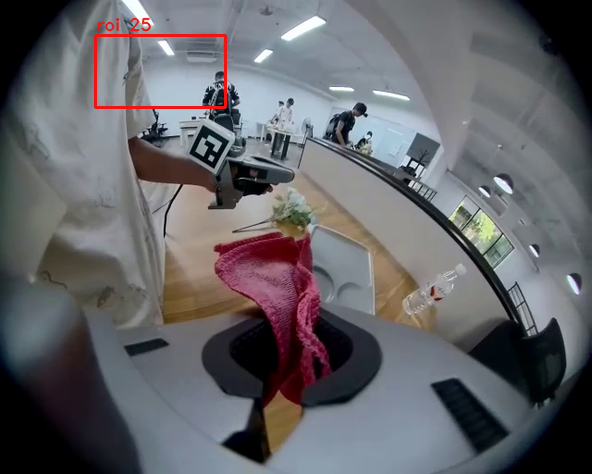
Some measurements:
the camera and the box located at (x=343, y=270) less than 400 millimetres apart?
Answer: Yes
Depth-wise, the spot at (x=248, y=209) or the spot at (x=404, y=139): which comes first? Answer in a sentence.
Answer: The spot at (x=248, y=209) is closer.
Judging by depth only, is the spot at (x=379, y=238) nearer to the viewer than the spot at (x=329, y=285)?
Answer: No
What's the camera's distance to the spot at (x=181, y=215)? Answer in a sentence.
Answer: I'd say 420 millimetres.
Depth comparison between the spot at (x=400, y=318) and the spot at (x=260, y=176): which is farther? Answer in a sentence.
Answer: I'd go with the spot at (x=400, y=318).
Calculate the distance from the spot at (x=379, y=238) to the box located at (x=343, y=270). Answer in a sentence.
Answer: They're about 422 millimetres apart.
